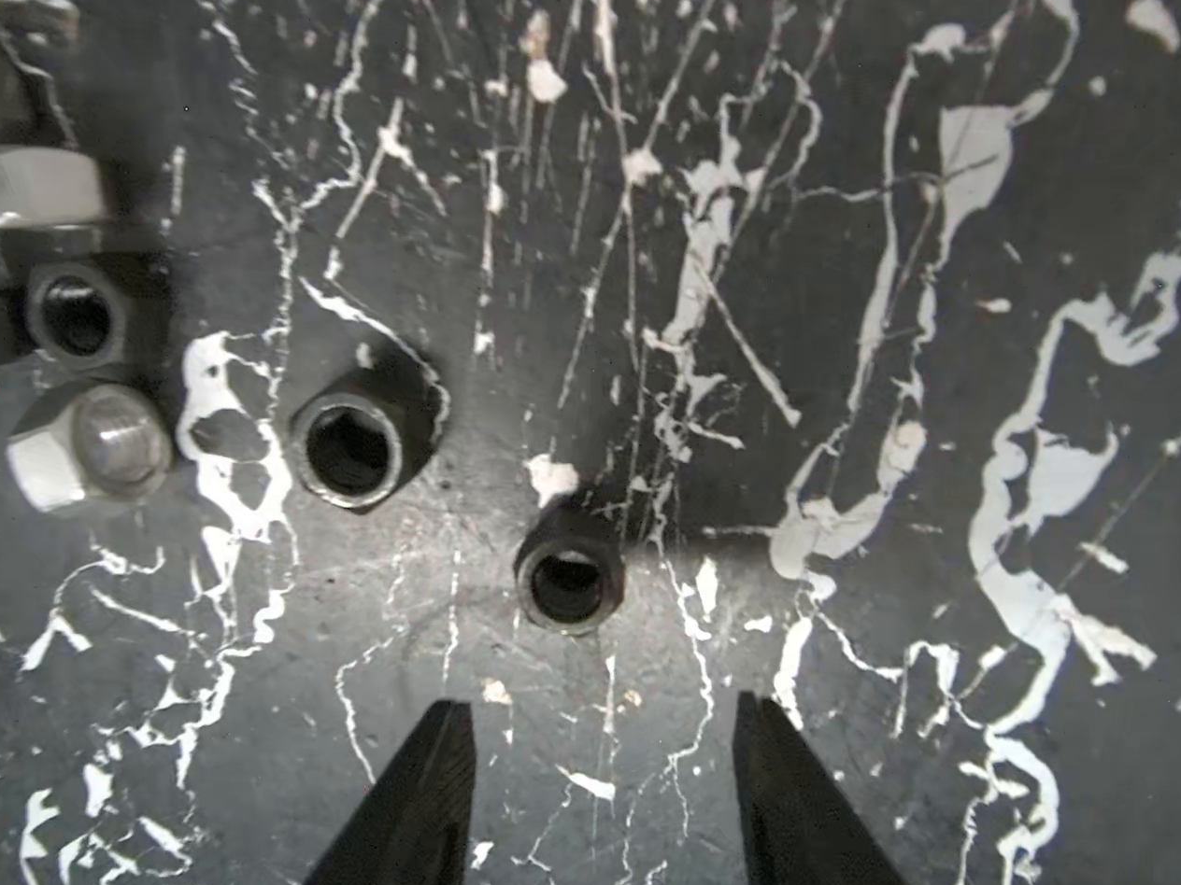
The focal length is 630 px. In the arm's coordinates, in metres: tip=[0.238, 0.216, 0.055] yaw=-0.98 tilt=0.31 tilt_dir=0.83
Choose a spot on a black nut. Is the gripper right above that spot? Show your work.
Black nut: pixel (572, 574)
Going straight down, the gripper lands at: (621, 620)
Gap right in the picture ≈ -0.011 m
Gap up in the picture ≈ 0.005 m
Picture right, in the arm's axes = (cos(yaw), sin(yaw)) = (cos(-0.98), sin(-0.98)) = (0.557, -0.830)
Picture up, in the arm's axes = (-sin(yaw), cos(yaw)) = (0.830, 0.557)
Move = gap right · picture right + gap up · picture up = -0.011 · (0.557, -0.830) + 0.005 · (0.830, 0.557) = (-0.002, 0.012) m
New position = tip + move = (0.238, 0.216) + (-0.002, 0.012) = (0.236, 0.228) m
Length of the move = √((-0.002)² + 0.012²) = 0.012 m
Lined up (within 0.02 m)? 0.012 < 0.02, so yes
